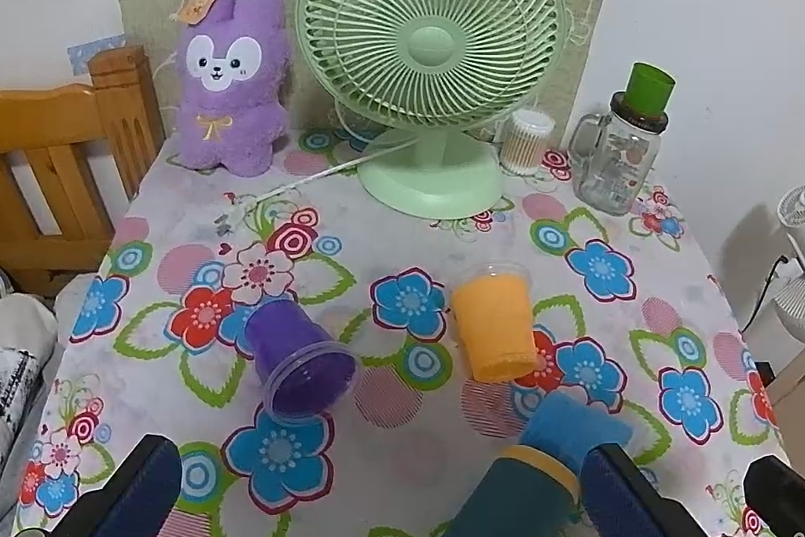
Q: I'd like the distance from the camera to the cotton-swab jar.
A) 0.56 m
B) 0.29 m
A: A) 0.56 m
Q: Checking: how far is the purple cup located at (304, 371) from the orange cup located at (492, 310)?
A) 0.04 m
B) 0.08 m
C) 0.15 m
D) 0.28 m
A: C) 0.15 m
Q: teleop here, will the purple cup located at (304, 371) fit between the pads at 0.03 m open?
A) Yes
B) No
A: B) No
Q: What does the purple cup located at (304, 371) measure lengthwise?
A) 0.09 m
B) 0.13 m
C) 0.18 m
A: A) 0.09 m
